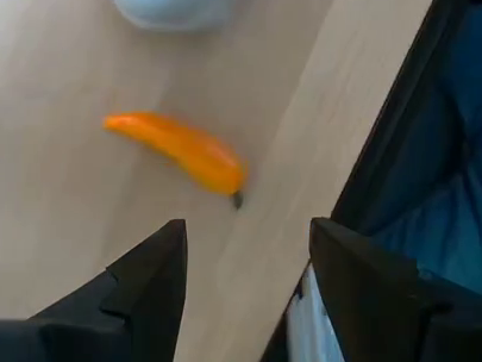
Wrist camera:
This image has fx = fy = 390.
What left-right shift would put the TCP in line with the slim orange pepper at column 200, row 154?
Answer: 0.5 inches left
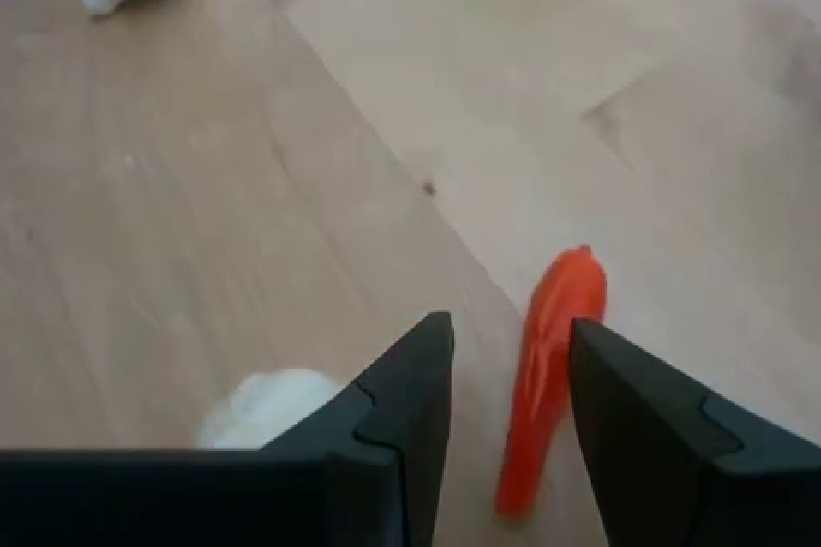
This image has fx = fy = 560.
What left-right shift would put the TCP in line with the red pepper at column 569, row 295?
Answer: 0.5 inches right
